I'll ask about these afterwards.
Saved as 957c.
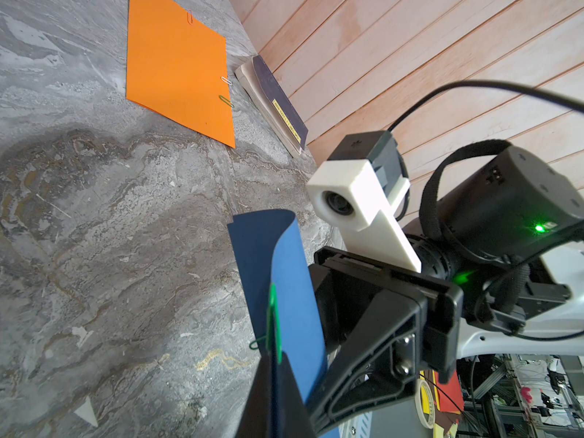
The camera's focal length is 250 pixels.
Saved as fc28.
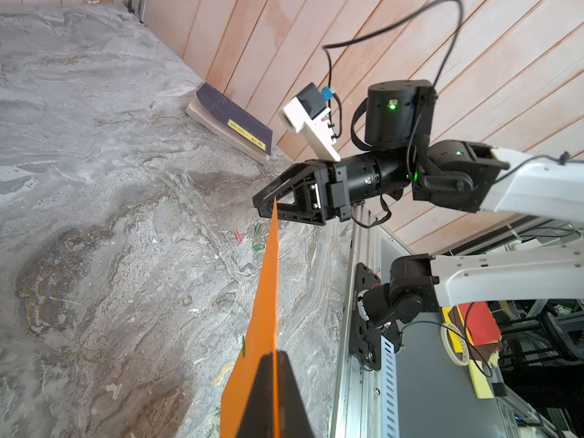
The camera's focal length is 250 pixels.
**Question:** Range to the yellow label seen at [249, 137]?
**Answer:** 50.7 centimetres

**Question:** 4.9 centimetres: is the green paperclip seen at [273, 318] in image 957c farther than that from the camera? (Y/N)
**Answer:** Y

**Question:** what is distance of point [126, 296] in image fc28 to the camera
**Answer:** 25.7 centimetres

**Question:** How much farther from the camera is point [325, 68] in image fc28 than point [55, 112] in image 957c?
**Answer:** 35.6 centimetres

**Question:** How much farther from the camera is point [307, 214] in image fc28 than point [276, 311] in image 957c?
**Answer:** 18.1 centimetres

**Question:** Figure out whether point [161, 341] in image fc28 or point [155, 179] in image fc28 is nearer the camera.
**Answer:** Point [161, 341] in image fc28

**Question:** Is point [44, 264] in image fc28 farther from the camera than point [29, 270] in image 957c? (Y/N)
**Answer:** Y

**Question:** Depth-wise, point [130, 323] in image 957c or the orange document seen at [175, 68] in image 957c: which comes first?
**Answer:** Point [130, 323] in image 957c

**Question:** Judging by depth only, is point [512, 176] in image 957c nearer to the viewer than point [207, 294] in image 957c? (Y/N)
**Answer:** Y

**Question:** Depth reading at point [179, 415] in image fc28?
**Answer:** 23.6 centimetres

